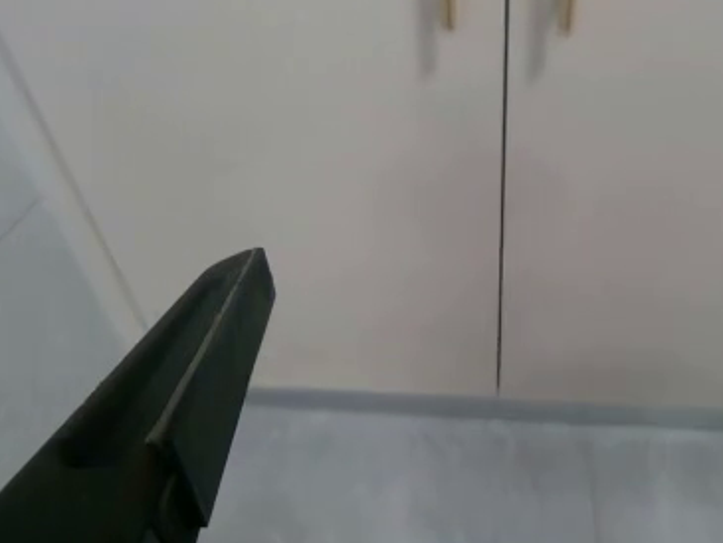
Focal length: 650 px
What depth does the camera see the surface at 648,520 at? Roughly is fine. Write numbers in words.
seventy-four centimetres
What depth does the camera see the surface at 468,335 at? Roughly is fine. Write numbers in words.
seventy-one centimetres
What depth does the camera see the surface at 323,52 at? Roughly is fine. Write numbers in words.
fifty-two centimetres
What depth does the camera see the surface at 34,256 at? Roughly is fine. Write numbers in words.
sixty-seven centimetres
